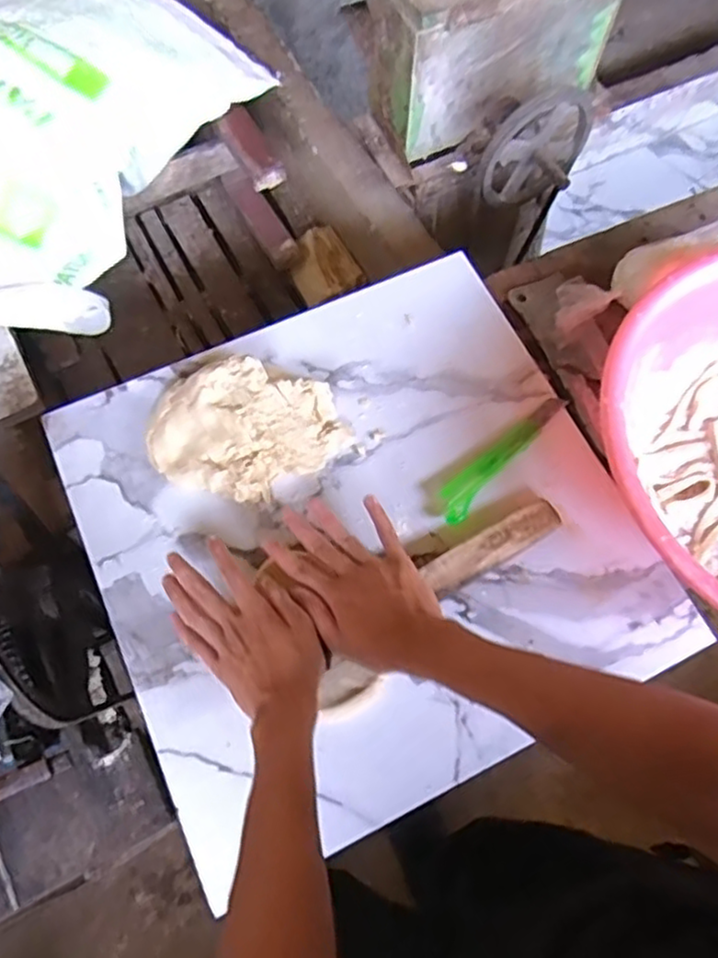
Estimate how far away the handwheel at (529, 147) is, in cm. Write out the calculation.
Edge pixels: (561, 87), (509, 206)
Actual span ~ 20.1 cm
Apparent span = sqrt((561 - 509)**2 + (206 - 87)**2) = 130 px
Focal length ~ 680 px
Depth = focal length * actual span / apparent span = 680 * 20.1 / 130 = 105.1 cm
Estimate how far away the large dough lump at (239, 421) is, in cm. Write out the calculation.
Edge pixels: (146, 439), (356, 439)
Actual span ~ 21.1 cm
Apparent span = 356 - 146 = 210 px
Depth = focal length * actual span / apparent span = 680 * 21.1 / 210 = 68.3 cm
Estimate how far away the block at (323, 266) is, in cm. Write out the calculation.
Edge pixels: (306, 230), (346, 293)
Actual span ~ 13.3 cm
Apparent span = sqrt((346 - 306)**2 + (293 - 230)**2) = 75 px
Depth = focal length * actual span / apparent span = 680 * 13.3 / 75 = 120.6 cm
